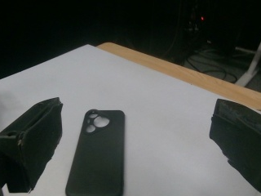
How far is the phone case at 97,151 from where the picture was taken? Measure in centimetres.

Its depth is about 27.5cm.

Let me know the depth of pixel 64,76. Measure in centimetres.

Roughly 47.0cm.

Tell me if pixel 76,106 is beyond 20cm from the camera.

yes

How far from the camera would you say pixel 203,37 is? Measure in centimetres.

201.6cm or so.

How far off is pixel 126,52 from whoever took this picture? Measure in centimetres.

It's about 62.0cm away.

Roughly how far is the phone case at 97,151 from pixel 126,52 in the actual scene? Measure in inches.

About 16.7in apart.

